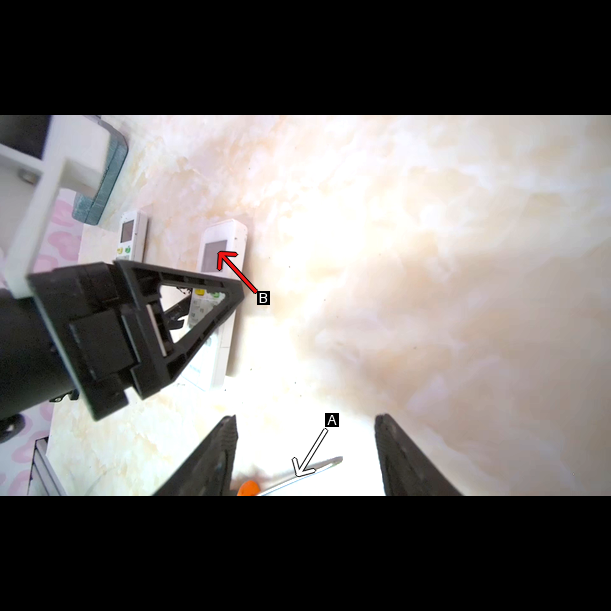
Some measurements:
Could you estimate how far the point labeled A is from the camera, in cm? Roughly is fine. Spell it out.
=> fourteen centimetres
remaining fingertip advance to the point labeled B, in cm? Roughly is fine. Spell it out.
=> eleven centimetres
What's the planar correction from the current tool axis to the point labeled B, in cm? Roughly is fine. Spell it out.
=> seven centimetres to the left, four centimetres up
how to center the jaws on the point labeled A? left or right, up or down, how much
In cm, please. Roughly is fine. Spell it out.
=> zero centimetres to the left, seven centimetres down
